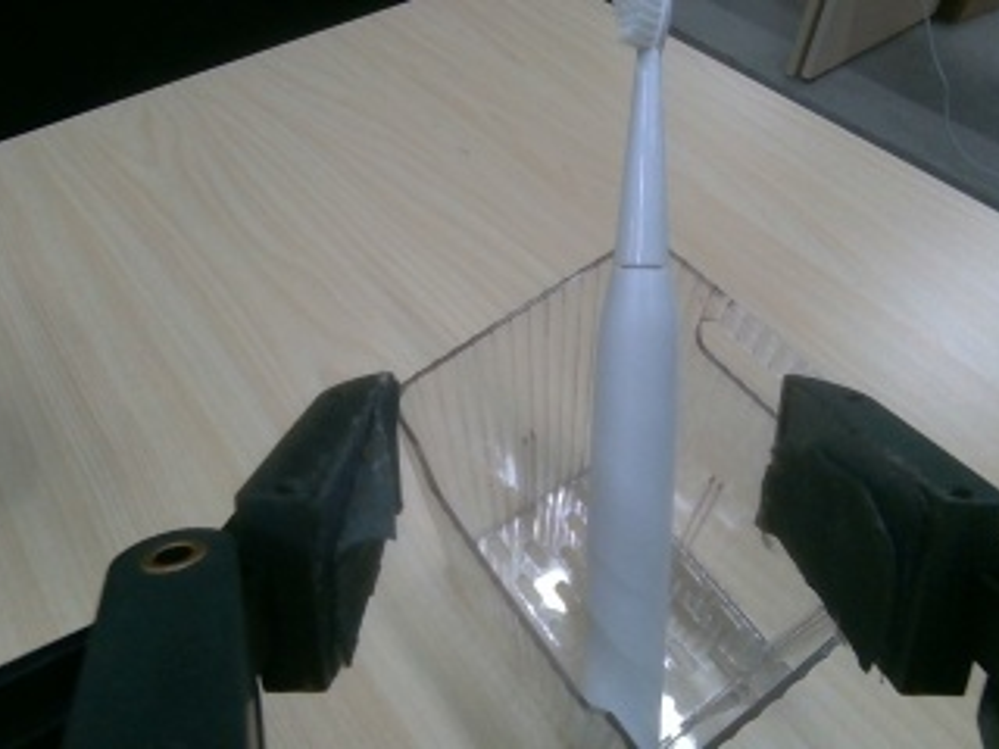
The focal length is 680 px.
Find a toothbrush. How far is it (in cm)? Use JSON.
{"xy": [641, 407], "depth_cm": 18.3}
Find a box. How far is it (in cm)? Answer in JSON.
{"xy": [488, 407], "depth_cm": 20.6}
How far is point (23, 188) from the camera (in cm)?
39.2
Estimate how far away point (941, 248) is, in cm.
36.4
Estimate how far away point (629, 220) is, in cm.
18.2
